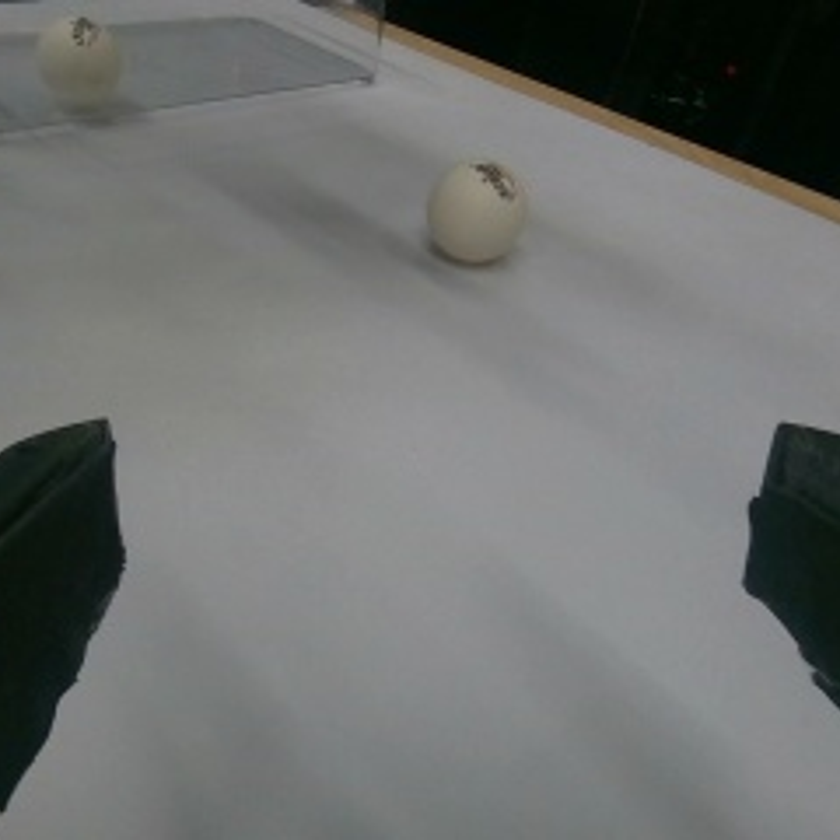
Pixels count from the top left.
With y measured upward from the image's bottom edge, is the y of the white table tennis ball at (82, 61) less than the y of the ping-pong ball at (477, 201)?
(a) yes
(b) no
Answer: b
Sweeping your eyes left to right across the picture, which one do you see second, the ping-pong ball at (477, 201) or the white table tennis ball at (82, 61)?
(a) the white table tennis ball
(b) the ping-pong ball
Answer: b
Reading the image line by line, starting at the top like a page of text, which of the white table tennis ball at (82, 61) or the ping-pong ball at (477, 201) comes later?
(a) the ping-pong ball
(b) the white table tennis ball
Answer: a
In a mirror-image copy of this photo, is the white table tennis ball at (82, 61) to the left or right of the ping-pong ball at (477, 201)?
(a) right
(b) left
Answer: a
